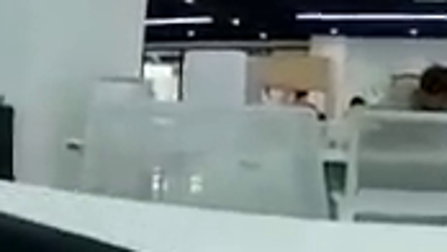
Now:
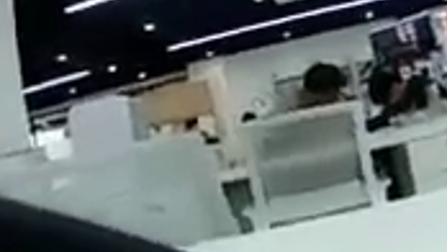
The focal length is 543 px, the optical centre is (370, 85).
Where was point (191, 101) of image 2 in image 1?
[306, 73]
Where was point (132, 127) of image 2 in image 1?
[245, 85]
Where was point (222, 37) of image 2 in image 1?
[350, 18]
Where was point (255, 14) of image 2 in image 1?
[388, 4]
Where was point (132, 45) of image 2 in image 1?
[260, 3]
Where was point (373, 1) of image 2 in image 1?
out of view
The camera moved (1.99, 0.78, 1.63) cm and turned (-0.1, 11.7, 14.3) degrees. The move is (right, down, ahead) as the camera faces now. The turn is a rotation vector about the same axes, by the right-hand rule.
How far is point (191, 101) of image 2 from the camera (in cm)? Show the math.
Same point in image 1: (306, 73)
Lens distortion: too large to triangulate
Estimated depth ≈ 264.6 cm
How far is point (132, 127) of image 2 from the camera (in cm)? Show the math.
Same point in image 1: (245, 85)
Lens distortion: too large to triangulate
Estimated depth ≈ 197.2 cm
